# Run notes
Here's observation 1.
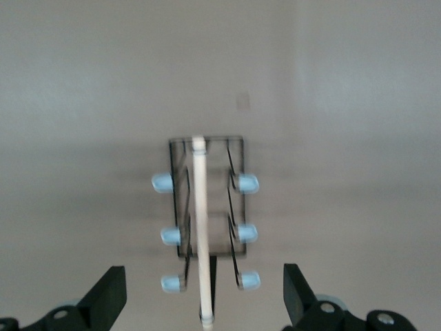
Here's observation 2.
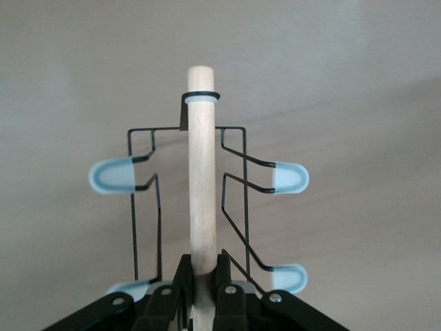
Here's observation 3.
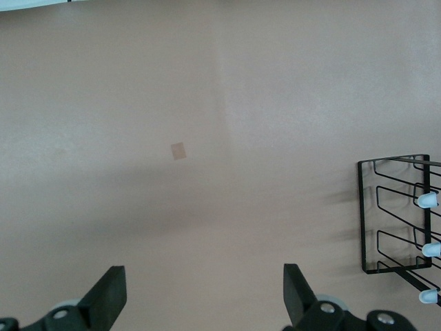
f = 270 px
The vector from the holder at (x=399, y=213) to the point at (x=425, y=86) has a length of 243 mm.
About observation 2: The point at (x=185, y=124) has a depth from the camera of 282 mm.
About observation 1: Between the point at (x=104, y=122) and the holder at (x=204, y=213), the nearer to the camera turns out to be the holder at (x=204, y=213).
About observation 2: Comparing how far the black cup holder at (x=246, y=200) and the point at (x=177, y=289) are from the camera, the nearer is the point at (x=177, y=289).
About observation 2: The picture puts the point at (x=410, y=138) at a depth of 422 mm.
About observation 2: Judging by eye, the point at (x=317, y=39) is 381 mm from the camera.
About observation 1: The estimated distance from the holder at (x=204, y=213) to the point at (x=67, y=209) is 329 mm.
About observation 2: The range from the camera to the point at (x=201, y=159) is 134 mm.
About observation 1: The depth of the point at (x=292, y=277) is 132 mm.
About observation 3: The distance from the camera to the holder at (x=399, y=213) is 517 mm.
